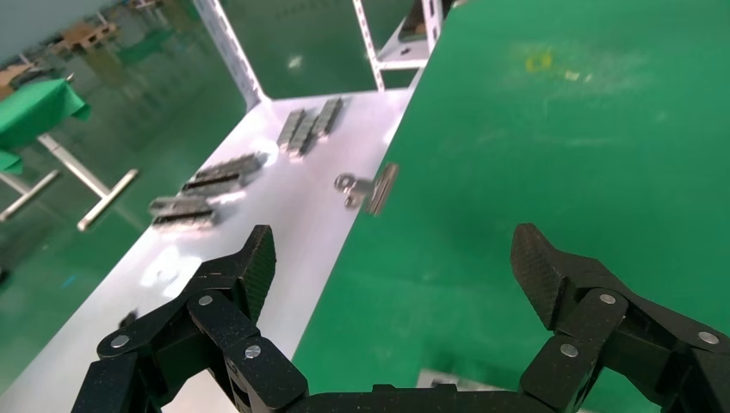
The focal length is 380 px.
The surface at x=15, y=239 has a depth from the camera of 84.2 in.
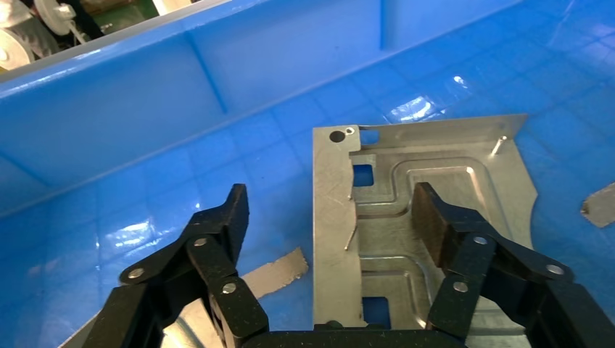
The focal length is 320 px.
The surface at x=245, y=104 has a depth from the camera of 10.9 in.
